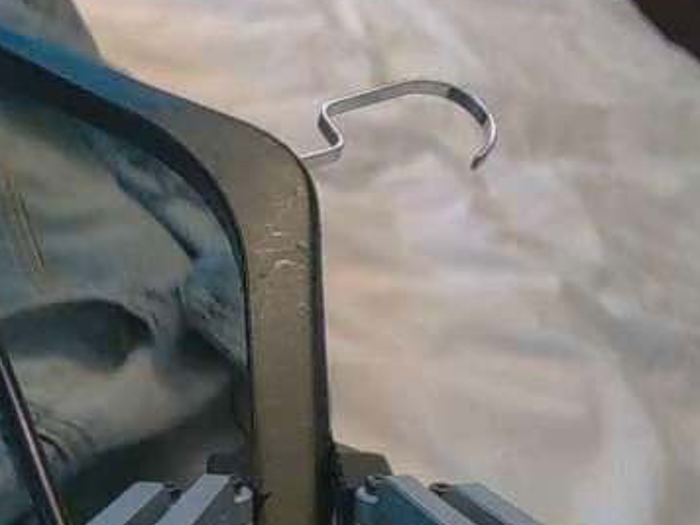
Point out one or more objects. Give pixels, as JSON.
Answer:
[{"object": "clothes hanger", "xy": [229, 191]}]

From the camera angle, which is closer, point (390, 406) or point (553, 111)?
point (390, 406)

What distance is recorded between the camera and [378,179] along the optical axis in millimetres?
621

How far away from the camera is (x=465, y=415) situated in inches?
18.72

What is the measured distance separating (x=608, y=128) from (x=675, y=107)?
25.3cm

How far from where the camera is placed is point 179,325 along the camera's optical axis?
1.024 feet

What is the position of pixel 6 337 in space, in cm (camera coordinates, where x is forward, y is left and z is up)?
(24.3, 11.3, -2.5)

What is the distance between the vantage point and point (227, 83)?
0.601 metres

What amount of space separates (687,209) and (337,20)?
1.504ft

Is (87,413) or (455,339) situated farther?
(455,339)

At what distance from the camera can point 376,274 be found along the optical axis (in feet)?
1.793

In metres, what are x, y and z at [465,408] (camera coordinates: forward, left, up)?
(0.480, -0.069, -0.089)

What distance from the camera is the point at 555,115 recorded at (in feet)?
2.869

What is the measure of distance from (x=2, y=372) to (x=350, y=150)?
0.434 meters

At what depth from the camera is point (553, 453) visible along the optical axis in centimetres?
48.2

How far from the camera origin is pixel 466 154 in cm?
69.9

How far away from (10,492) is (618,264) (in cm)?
59.5

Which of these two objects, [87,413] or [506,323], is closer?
[87,413]
